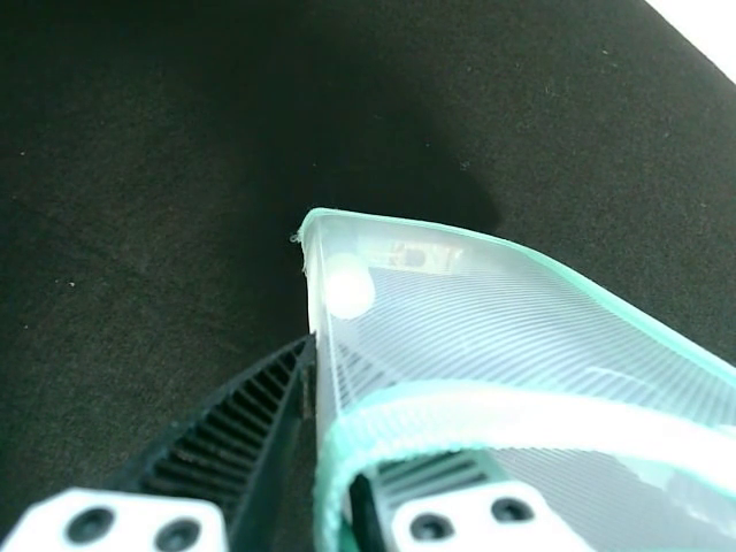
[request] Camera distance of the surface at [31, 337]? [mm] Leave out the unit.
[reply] 222
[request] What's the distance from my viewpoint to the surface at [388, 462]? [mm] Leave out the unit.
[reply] 87
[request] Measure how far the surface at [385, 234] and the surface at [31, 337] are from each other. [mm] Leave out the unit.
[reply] 156
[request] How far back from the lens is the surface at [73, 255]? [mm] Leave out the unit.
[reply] 218
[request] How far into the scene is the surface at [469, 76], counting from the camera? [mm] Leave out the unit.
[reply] 227
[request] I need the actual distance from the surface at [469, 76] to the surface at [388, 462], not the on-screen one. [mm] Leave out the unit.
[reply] 186
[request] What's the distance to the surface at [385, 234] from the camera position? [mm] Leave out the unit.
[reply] 218
